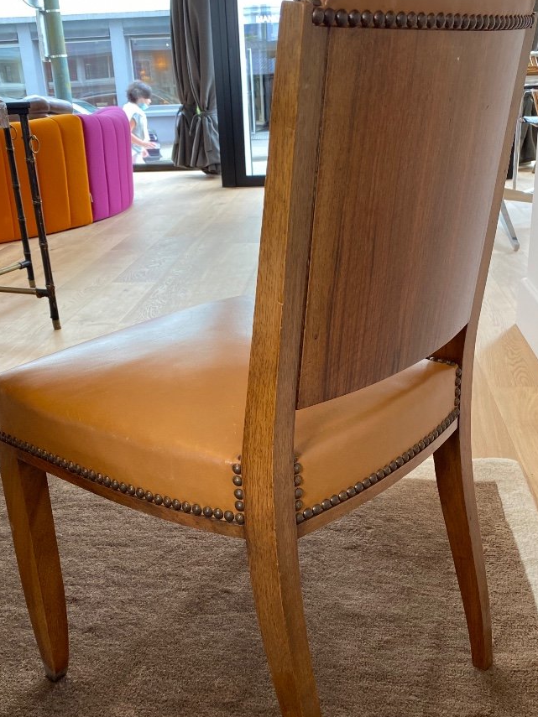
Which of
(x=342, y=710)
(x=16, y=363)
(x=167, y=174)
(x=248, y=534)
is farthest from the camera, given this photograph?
(x=167, y=174)

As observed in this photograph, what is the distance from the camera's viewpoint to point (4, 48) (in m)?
7.09

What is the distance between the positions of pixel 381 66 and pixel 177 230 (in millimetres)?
3759

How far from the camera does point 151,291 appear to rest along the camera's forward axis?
3131 mm

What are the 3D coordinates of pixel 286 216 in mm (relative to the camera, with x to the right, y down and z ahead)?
(14, -109, 593)

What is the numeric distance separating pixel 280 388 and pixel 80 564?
2.75ft

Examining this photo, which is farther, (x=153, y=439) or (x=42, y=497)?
(x=42, y=497)

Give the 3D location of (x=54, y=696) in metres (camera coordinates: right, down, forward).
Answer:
(-0.30, 0.47, 1.04)

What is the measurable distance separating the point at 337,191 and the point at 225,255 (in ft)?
10.2

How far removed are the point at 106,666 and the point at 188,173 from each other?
18.6 ft

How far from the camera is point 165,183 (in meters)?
5.92

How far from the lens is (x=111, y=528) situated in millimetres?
1450

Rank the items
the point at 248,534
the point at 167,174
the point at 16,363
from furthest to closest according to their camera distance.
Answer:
the point at 167,174 > the point at 16,363 > the point at 248,534

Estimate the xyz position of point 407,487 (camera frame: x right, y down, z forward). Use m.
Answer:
(0.29, 0.27, 1.56)

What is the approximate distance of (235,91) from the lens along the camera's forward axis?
5379mm

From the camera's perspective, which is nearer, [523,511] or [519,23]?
[519,23]

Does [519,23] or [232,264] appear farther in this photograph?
[232,264]

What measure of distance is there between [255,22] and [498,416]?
13.9 ft

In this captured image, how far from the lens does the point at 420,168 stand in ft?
2.24

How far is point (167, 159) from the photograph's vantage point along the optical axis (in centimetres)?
667

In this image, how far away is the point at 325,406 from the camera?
0.81 meters

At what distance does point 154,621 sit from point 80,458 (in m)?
0.46

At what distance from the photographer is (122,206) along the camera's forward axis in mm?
4853
